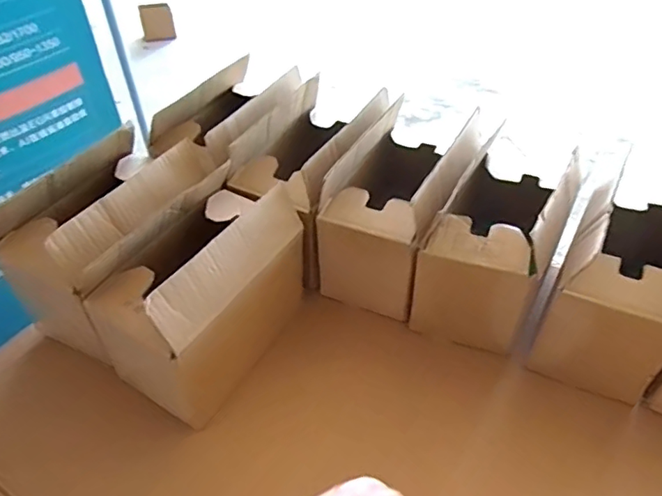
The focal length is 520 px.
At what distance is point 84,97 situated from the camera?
93.0 cm

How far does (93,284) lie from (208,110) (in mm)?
376

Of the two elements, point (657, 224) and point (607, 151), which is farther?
point (607, 151)

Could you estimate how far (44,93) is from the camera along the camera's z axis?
86.8cm

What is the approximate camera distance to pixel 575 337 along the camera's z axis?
66.1cm

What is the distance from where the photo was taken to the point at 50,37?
84.7cm

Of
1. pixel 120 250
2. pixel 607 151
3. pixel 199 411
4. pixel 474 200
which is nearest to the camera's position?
pixel 120 250

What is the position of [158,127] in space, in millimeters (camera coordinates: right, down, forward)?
(-240, -167, 721)

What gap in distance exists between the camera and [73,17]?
2.823ft

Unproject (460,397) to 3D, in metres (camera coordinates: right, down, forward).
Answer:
(0.172, 0.198, 0.688)

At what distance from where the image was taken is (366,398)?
2.347 feet

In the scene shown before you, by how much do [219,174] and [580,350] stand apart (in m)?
0.503

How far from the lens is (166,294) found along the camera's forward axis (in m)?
0.498

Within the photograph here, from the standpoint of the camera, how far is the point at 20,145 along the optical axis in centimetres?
88.1

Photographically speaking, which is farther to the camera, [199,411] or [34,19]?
[34,19]

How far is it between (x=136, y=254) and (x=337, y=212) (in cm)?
24.6

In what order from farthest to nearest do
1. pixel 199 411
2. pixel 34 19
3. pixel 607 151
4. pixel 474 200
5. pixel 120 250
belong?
pixel 607 151 → pixel 34 19 → pixel 474 200 → pixel 199 411 → pixel 120 250

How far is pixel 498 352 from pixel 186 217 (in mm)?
438

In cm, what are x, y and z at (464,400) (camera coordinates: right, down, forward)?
(17.6, 20.2, 68.5)

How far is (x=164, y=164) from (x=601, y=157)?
205.7cm

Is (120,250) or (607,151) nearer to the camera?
(120,250)

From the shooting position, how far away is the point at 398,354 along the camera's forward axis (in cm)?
72.2

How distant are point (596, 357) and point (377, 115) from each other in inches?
16.46
